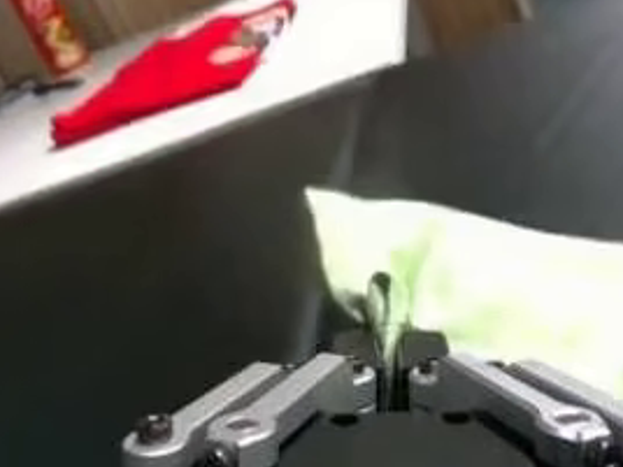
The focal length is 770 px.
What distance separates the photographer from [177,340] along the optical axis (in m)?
0.425

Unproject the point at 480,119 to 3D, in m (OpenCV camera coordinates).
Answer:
(0.109, -0.074, 0.485)

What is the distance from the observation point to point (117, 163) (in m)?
0.729

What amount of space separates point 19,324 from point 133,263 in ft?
0.272

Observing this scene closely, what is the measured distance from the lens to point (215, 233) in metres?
0.512

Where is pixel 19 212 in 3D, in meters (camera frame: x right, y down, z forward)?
(-0.272, -0.021, 0.730)

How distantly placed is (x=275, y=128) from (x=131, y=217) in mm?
133

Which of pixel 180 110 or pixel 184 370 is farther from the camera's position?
pixel 180 110

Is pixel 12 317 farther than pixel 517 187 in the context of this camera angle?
Yes

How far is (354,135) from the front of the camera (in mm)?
548

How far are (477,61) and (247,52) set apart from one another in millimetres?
318

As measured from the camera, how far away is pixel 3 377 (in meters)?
0.471

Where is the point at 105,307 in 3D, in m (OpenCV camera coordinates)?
(-0.128, 0.045, 0.492)

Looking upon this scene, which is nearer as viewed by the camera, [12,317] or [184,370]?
[184,370]

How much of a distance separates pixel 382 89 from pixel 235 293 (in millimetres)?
237

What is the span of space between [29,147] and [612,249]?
782 millimetres

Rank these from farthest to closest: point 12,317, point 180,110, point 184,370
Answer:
point 180,110 > point 12,317 > point 184,370

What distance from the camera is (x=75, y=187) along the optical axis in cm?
72.7

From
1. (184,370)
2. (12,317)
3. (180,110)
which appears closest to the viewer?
(184,370)

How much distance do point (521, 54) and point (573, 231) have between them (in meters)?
0.224

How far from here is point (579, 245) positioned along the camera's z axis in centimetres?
31.5

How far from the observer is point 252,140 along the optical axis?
626mm

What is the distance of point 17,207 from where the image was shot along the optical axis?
0.749 meters
